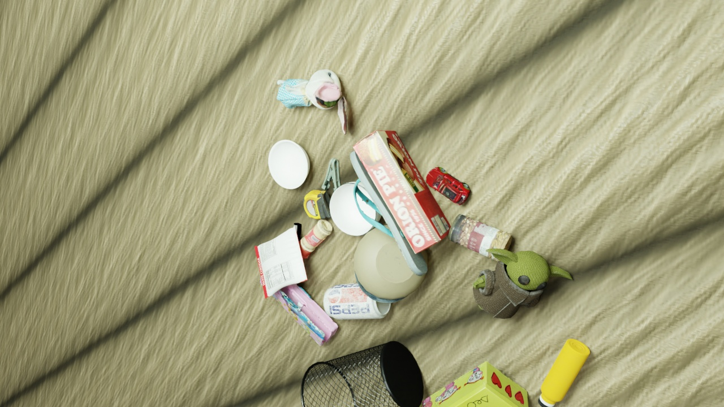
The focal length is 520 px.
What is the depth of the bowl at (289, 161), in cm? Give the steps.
Endpoints: (288, 139), (288, 189)
Physical size: about 11.2 cm
Size in pixels = 189 - 139 = 50 px
Distance = focal length * physical size / size in pixels = 520 * 11.2 / 50 = 116.5 cm
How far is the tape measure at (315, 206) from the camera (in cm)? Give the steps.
Endpoints: (316, 189), (316, 219)
Physical size: about 6.7 cm
Size in pixels = 219 - 189 = 30 px
Distance = focal length * physical size / size in pixels = 520 * 6.7 / 30 = 116.1 cm
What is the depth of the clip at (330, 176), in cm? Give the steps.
Endpoints: (336, 159), (326, 190)
Physical size: about 7.2 cm
Size in pixels = sqrt((336 - 326)^2 + (190 - 159)^2) = 33 px
Distance = focal length * physical size / size in pixels = 520 * 7.2 / 33 = 113.5 cm
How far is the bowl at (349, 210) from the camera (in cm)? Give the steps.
Endpoints: (334, 190), (366, 233)
Physical size: about 11.3 cm
Size in pixels = sqrt((366 - 334)^2 + (233 - 190)^2) = 54 px
Distance = focal length * physical size / size in pixels = 520 * 11.3 / 54 = 108.8 cm
